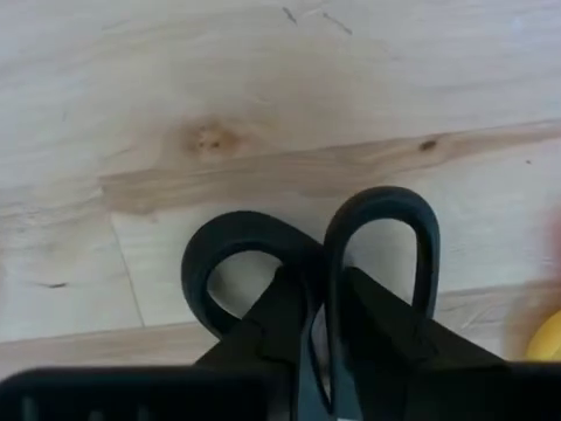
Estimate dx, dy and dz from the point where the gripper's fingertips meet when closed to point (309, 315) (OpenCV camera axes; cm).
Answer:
(-0.4, 0.6, -1.6)

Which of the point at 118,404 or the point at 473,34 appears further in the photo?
the point at 473,34

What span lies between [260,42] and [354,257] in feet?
0.184

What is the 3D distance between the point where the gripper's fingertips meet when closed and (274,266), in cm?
1.7

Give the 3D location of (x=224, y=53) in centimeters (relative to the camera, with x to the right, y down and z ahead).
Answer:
(-1.2, -3.3, 8.0)

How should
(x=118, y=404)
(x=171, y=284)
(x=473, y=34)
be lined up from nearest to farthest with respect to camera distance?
(x=118, y=404), (x=473, y=34), (x=171, y=284)

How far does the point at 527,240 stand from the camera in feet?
0.301

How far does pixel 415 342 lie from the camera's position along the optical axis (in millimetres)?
65

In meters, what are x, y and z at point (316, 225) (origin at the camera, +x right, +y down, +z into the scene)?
(0.009, 0.004, 0.092)

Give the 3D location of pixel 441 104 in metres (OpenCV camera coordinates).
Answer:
(0.035, -0.023, 0.082)

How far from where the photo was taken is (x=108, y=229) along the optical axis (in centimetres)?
9.4

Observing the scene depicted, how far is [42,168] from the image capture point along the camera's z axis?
0.293ft

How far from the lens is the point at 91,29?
7.9 cm

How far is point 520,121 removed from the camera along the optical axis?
3.24 inches

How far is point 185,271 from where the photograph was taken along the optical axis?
92 mm

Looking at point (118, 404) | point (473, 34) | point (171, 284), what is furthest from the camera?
point (171, 284)

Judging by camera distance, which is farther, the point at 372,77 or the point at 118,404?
the point at 372,77

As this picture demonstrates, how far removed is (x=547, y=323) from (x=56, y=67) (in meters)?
0.135

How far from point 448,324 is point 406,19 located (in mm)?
76

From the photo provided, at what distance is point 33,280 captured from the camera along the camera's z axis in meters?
0.100

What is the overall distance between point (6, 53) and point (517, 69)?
10.8cm

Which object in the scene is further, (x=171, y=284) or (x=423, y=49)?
(x=171, y=284)

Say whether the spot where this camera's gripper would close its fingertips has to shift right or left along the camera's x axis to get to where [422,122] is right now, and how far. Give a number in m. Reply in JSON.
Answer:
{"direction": "right", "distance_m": 0.021}

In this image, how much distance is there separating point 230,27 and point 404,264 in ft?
0.231

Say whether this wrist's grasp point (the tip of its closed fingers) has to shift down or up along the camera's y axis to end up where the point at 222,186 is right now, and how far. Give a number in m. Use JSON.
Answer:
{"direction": "up", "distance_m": 0.026}

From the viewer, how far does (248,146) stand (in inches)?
3.39
